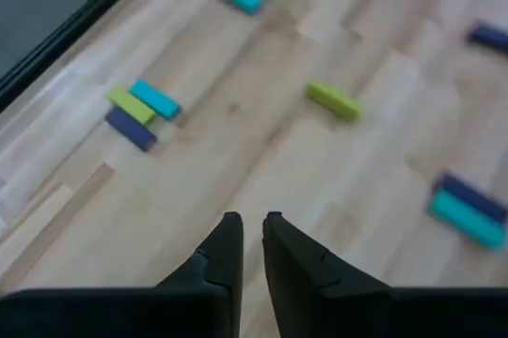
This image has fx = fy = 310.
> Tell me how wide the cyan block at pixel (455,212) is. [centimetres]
roughly 2.7 cm
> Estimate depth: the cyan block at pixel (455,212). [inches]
Approximately 13.0 in.
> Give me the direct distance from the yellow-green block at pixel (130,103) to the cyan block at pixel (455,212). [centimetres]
approx 41.3 cm
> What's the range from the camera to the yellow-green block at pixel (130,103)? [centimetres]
41.3 cm or so.
